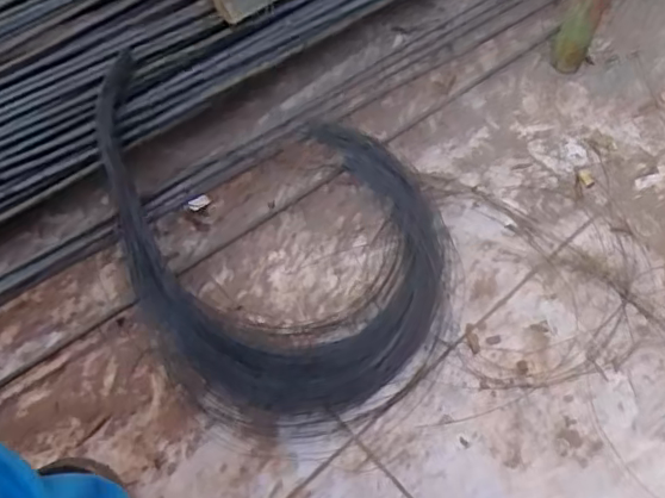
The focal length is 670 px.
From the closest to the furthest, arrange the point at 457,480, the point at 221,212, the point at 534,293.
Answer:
the point at 457,480 < the point at 534,293 < the point at 221,212

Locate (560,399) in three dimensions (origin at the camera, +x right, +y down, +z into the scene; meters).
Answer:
(0.235, 0.155, 0.693)

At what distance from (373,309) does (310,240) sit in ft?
0.40

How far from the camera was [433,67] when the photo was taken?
2.912 feet

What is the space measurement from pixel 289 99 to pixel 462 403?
471mm

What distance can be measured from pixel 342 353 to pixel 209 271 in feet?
0.63

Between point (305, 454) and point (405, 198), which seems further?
point (405, 198)

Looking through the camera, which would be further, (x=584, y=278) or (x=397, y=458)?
(x=584, y=278)

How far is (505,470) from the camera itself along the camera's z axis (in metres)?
0.67

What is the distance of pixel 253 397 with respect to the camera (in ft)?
2.31

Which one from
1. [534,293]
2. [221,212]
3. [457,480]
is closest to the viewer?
[457,480]

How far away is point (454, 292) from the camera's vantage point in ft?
2.49

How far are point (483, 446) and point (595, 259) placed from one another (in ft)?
0.85

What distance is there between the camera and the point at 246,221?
841mm

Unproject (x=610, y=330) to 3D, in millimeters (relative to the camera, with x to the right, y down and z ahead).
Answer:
(301, 88, 728)

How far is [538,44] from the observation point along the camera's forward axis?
0.91 meters

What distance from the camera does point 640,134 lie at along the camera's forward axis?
2.820ft

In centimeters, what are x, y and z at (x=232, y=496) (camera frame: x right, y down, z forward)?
(-9.9, 24.5, 66.7)

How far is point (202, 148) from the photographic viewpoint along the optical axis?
0.92m

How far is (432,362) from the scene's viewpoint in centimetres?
72.1

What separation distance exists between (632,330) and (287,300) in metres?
0.38

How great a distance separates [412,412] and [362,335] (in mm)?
99

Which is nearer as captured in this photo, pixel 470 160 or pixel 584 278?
pixel 584 278
